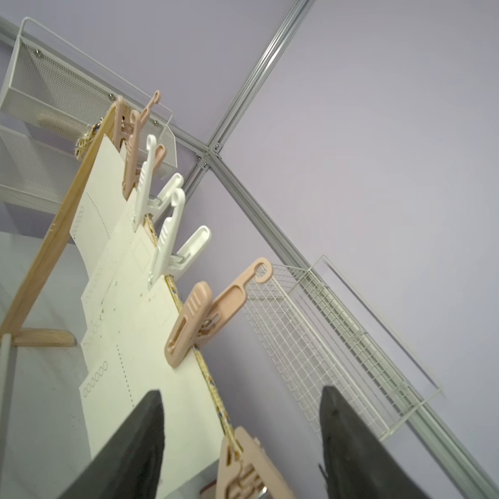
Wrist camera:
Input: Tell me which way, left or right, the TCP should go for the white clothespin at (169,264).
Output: left
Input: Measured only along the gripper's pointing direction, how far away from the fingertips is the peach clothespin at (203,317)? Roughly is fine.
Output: about 5 centimeters
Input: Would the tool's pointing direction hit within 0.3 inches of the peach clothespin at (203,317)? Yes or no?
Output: no
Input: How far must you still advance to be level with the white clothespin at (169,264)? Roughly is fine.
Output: about 9 centimeters
